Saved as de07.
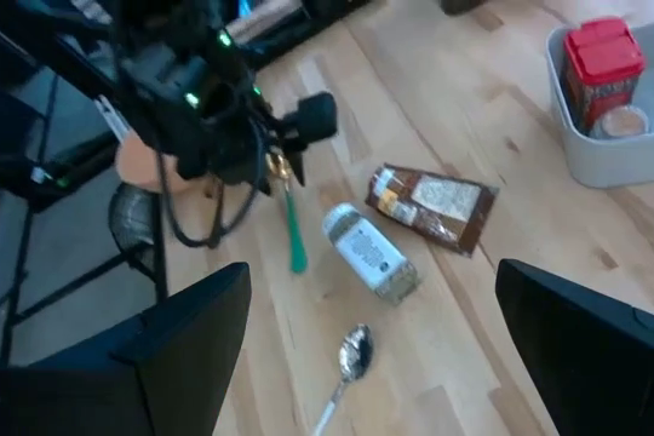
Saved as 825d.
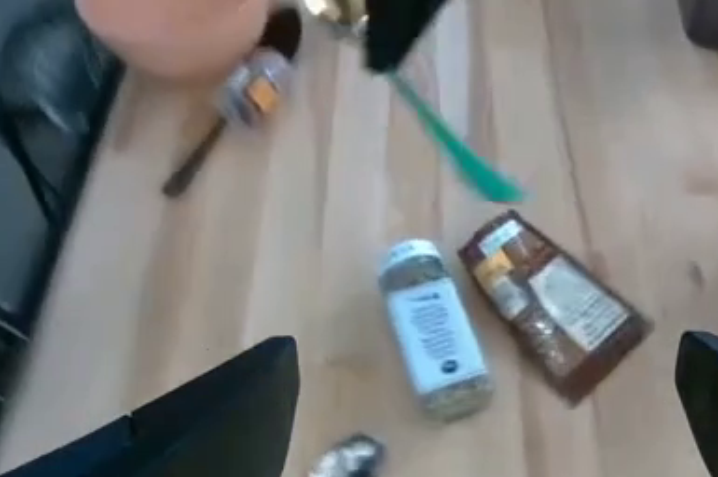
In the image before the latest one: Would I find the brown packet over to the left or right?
right
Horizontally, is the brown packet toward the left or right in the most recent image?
right
